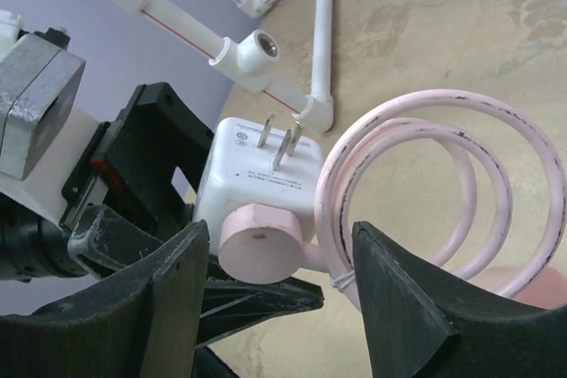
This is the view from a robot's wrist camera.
Q1. how far is the plug near (265,160) in front of gripper along the direction its pointing
Round it.
A1. 5cm or so.

Q2. Would the tool's pointing direction hit within 5cm of the plug near (265,160)?
A2. yep

